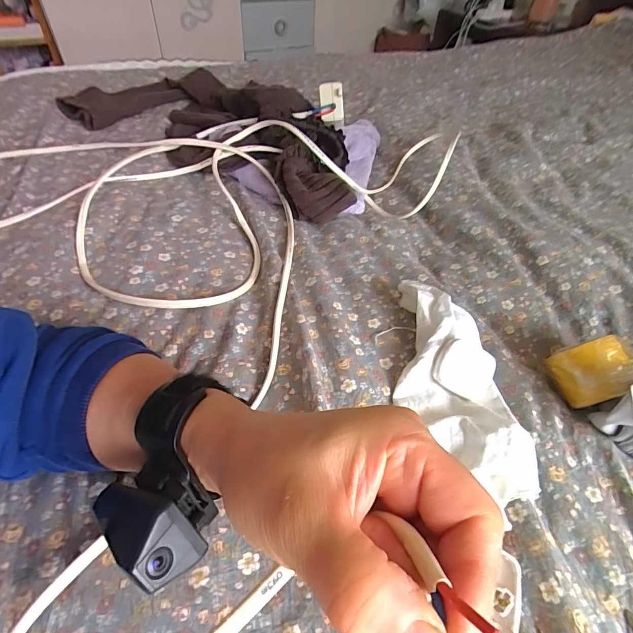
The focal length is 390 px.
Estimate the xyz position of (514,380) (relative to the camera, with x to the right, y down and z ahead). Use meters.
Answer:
(0.179, 0.058, 0.354)

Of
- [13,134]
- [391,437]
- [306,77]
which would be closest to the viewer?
[391,437]

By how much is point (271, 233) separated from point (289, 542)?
413 millimetres

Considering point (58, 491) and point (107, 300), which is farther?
point (107, 300)

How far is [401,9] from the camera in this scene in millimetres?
2195

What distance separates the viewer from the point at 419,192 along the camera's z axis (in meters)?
0.572

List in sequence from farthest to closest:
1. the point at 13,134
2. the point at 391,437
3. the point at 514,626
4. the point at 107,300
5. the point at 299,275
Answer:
1. the point at 13,134
2. the point at 299,275
3. the point at 107,300
4. the point at 514,626
5. the point at 391,437

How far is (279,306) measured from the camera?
387 millimetres

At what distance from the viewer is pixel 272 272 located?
0.430 meters

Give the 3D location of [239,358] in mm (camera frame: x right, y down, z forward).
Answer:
(-69, 38, 345)

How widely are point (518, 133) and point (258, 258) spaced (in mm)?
557

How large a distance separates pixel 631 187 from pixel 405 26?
224.6 centimetres

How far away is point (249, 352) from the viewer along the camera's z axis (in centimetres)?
35.6

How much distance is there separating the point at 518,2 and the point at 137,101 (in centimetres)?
188.5

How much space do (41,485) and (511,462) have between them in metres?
0.345

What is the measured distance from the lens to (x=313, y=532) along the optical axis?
12.2 cm

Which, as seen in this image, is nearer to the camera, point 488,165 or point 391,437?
point 391,437

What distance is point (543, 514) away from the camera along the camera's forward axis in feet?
0.928

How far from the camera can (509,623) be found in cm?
22.6

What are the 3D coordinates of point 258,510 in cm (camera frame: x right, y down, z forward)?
(-2.1, 6.9, 13.9)

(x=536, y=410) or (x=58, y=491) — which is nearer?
(x=58, y=491)

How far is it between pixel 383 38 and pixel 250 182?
2110 mm

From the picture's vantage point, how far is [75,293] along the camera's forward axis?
0.388 meters
